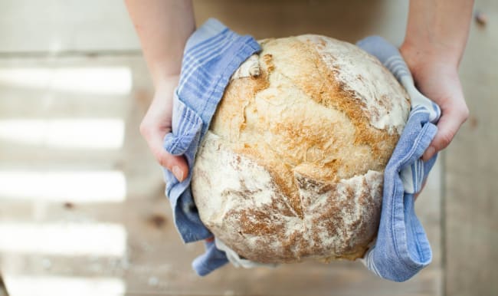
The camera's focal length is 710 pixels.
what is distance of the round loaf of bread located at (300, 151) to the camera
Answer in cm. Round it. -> ~77 centimeters
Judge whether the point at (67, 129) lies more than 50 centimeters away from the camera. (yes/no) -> yes
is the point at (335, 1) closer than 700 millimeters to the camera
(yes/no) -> no
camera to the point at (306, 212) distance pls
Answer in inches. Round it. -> ~31 inches
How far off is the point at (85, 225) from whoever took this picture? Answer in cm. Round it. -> ~113 centimeters
